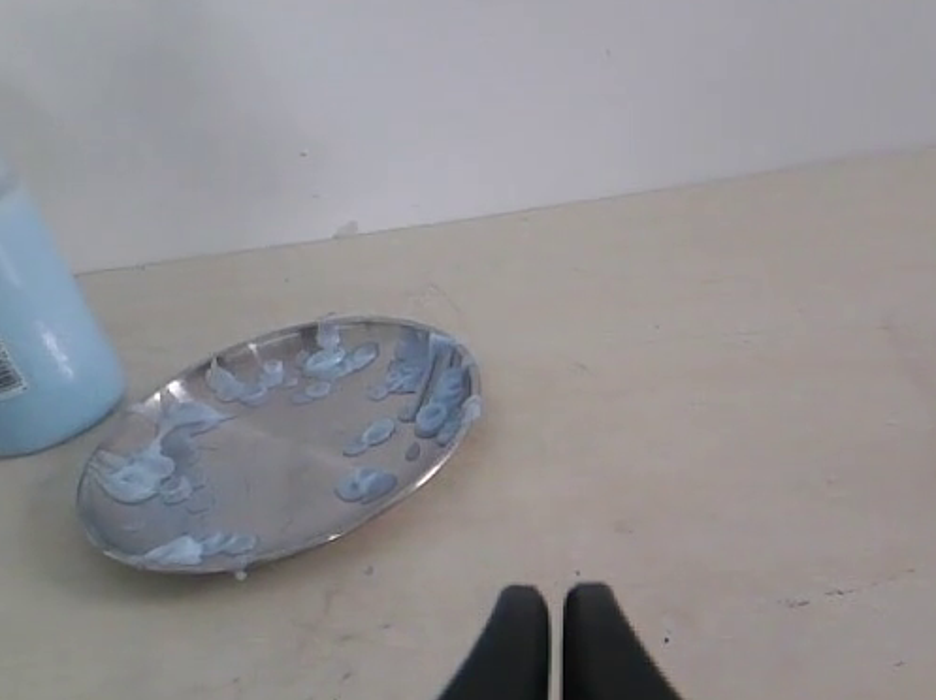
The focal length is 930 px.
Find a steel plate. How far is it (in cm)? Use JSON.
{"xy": [277, 446], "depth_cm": 49.9}
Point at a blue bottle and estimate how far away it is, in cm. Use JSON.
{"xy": [23, 328], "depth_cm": 50.7}
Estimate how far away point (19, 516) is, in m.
0.489
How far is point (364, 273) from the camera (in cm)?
66.8
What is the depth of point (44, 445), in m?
0.541
